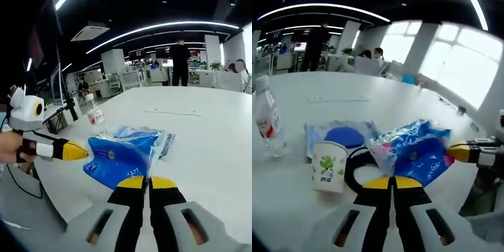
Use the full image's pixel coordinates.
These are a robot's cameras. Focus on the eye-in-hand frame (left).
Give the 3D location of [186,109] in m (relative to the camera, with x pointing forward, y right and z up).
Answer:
(0.485, 0.295, 0.084)

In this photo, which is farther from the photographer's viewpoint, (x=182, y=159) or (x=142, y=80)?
(x=142, y=80)

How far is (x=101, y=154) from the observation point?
0.616ft

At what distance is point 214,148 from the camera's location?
0.241m

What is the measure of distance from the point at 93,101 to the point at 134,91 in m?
0.710

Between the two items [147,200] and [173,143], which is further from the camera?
[173,143]

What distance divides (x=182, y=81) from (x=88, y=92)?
13.034 ft

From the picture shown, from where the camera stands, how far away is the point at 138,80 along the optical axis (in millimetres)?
2711

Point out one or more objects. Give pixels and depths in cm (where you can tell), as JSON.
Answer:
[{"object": "water bottle", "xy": [95, 115]}, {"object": "flat clear bag", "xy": [154, 137]}, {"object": "blue plastic pack", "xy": [120, 159], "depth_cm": 16.2}]

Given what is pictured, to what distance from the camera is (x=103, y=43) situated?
393.1 cm

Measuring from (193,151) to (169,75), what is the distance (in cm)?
355.1

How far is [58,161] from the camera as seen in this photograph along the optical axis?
383 mm

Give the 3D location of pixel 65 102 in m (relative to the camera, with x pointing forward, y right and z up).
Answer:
(0.676, -0.428, 0.159)

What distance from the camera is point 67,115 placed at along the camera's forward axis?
1886 millimetres

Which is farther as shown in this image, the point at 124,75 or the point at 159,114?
the point at 124,75

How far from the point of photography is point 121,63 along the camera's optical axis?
16.358 feet

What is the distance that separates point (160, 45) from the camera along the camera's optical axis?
4.188 metres

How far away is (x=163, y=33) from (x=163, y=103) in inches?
208.82
